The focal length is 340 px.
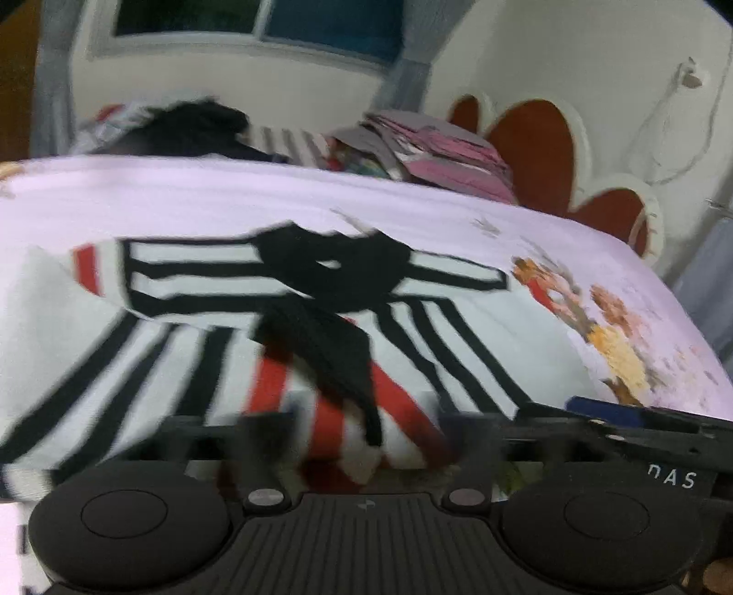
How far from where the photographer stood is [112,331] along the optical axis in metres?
0.175

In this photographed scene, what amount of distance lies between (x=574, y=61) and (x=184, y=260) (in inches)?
64.17

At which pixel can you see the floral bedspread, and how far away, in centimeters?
(229, 197), 34.1 centimeters

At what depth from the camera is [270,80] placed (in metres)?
1.367

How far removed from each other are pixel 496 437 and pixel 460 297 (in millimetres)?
253

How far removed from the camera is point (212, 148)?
0.916 m

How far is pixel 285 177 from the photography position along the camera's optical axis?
1.337ft

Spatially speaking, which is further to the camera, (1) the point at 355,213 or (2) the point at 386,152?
(2) the point at 386,152

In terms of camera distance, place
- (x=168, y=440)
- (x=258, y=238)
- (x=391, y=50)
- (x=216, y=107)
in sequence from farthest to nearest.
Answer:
(x=391, y=50), (x=216, y=107), (x=258, y=238), (x=168, y=440)

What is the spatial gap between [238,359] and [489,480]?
162 millimetres

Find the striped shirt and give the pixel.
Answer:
(321,321)

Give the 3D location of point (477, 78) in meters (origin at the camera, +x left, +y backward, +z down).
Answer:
(-0.630, -1.524, -1.346)

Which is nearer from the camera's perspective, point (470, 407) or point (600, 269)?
point (470, 407)

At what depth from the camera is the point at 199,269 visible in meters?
0.247

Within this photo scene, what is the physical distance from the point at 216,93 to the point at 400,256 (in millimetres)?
1616

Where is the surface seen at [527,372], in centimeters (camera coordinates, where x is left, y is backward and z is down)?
(-13.9, -27.1, 5.0)

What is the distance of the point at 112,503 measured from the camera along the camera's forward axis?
0.046m

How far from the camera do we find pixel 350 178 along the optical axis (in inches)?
18.16

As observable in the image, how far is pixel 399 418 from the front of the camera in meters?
0.187
